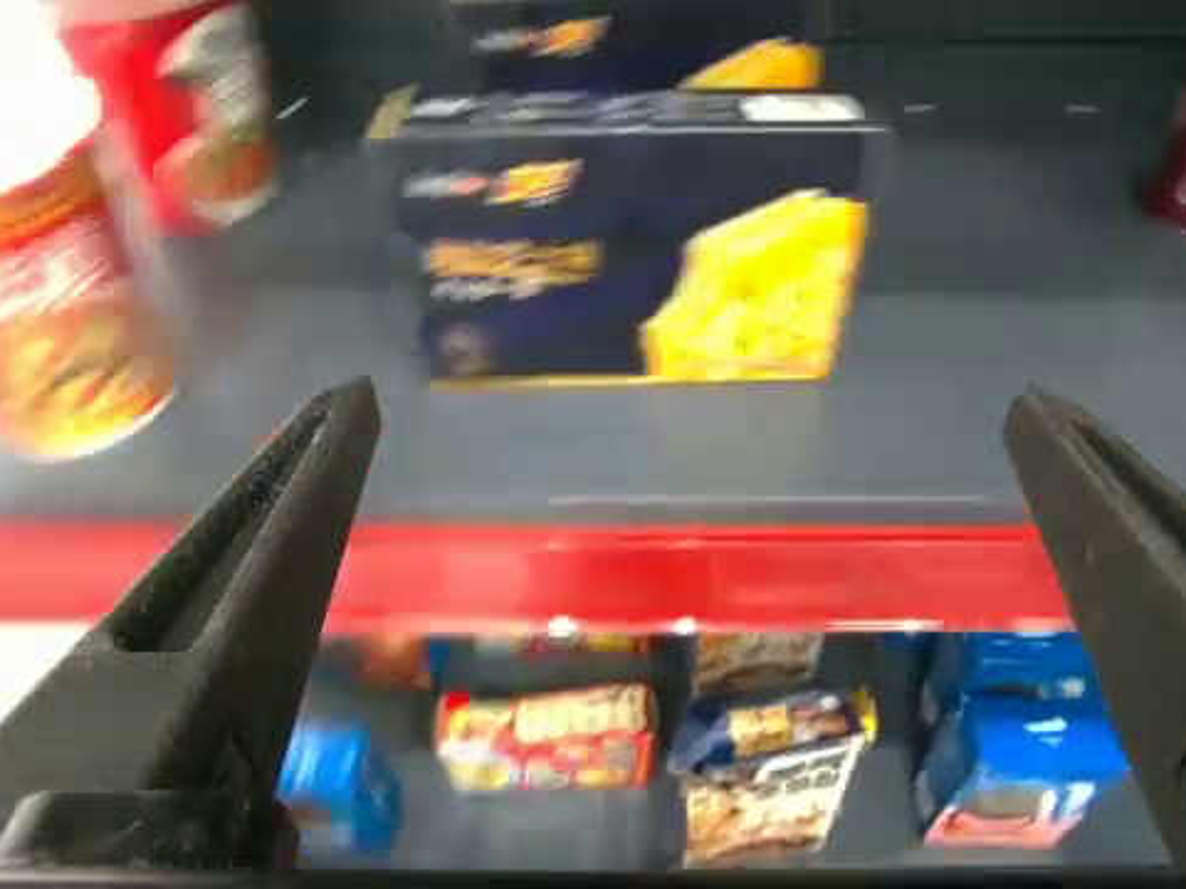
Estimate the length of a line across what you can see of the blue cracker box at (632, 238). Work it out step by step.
Real size: about 10.2 cm
Edges: (632, 95), (632, 381)
Size in pixels = 381 - 95 = 286 px
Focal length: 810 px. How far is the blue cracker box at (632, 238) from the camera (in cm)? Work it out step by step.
Depth = focal length * real size / size in pixels = 810 * 10.2 / 286 = 28.9 cm
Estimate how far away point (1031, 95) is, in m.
0.497
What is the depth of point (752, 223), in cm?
27.2
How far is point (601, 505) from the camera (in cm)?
27.4
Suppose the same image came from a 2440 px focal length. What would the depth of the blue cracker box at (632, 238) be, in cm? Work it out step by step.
Depth = focal length * real size / size in pixels = 2440 * 10.2 / 286 = 87.0 cm
